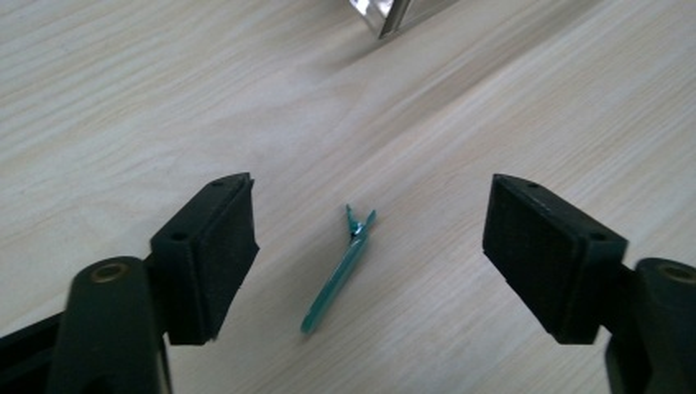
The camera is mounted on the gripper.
Locate a small green clip with one point.
338,271

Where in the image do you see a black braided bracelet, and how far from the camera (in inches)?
I don't see the black braided bracelet anywhere in the frame.

